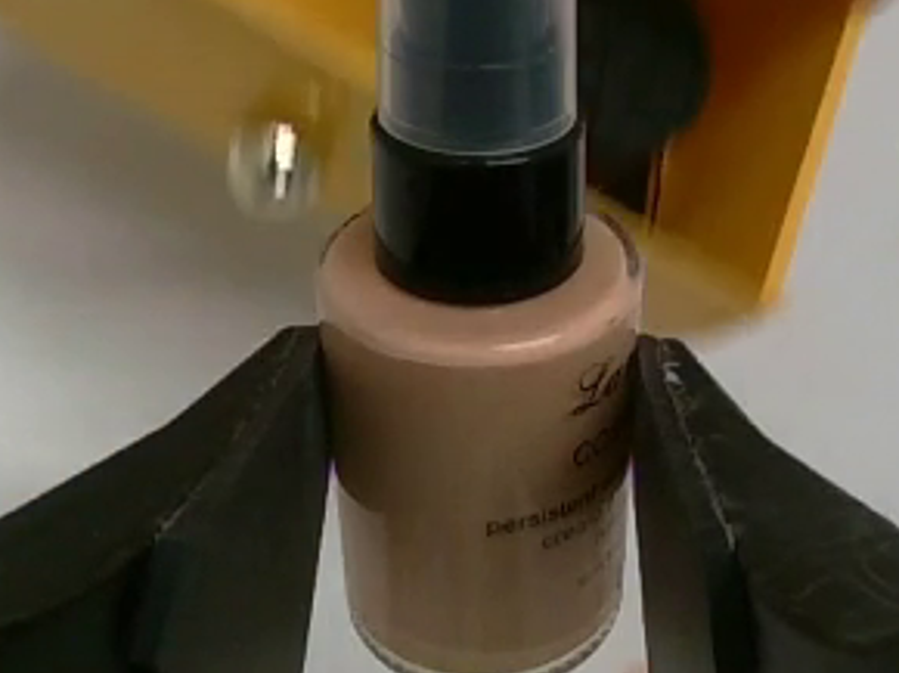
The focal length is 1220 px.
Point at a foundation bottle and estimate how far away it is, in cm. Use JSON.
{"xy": [475, 299], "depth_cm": 12.8}
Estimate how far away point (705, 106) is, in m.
0.33
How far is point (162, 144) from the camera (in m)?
0.39
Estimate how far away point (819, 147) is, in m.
0.28
